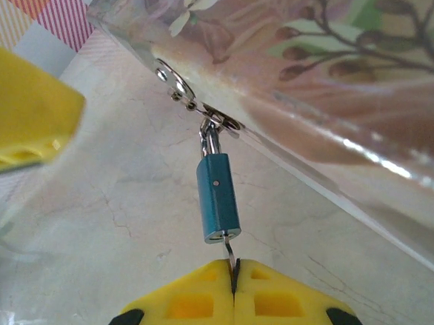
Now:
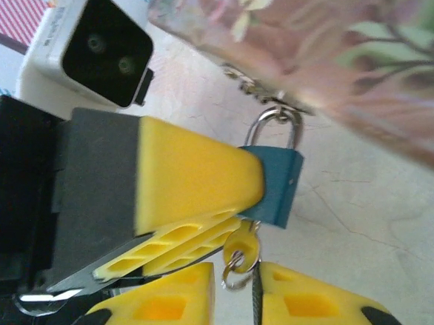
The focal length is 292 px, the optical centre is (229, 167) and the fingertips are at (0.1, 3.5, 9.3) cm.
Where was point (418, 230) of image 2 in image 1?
[295, 236]
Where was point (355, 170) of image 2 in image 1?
[259, 176]
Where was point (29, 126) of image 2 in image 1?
out of view
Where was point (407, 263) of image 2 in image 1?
[278, 262]
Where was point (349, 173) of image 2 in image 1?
[254, 178]
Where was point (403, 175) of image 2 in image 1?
[295, 187]
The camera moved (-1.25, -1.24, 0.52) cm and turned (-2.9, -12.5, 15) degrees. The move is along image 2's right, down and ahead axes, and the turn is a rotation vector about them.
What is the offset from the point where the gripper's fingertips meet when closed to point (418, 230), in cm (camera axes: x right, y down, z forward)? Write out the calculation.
Same point in image 1: (295, 236)
Lens distortion: small
With the camera's turn undone = (295, 236) rotated by (2.9, 12.5, -15) degrees = (380, 196)
Parallax in x = 380 − 418 = -38 px
Pixels from centre = 380 − 229 = 151 px
Depth = (focal length × move right − pixels from centre × move ahead) / parallax = (292 × (-1.25) − 151 × 0.52) / (-38) = (-365 − 78.52) / (-38) = -443.52 / (-38) = 11.7 cm
Right of the camera = (x − centre x) × depth / focal length = (418 − 229) × 11.7 / 292 = 7.6 cm
Down from the camera = (y − centre y) × depth / focal length = (230 − 167) × 11.7 / 292 = 2.5 cm
Offset = (right, down, depth) − fingertips = (7.6, 2.5, 11.7) − (0.1, 3.5, 9.3) = (7.5, -1.0, 2.4) cm
Between the fingers? no
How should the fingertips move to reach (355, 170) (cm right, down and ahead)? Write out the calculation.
Same point in image 1: (259, 176)
Lens distortion: small
With the camera's turn undone = (259, 176) rotated by (2.9, 12.5, -15) degrees = (325, 144)
Parallax in x = 325 − 355 = -30 px
Pixels from centre = 325 − 229 = 96 px
Depth = (focal length × move right − pixels from centre × move ahead) / parallax = (292 × (-1.25) − 96 × 0.52) / (-30) = (-365 − 49.92) / (-30) = -414.92 / (-30) = 13.8 cm
Right of the camera = (x − centre x) × depth / focal length = (355 − 229) × 13.8 / 292 = 6.0 cm
Down from the camera = (y − centre y) × depth / focal length = (170 − 167) × 13.8 / 292 = 0.1 cm
Offset = (right, down, depth) − fingertips = (6.0, 0.1, 13.8) − (0.1, 3.5, 9.3) = (5.9, -3.4, 4.5) cm
Between the fingers? no
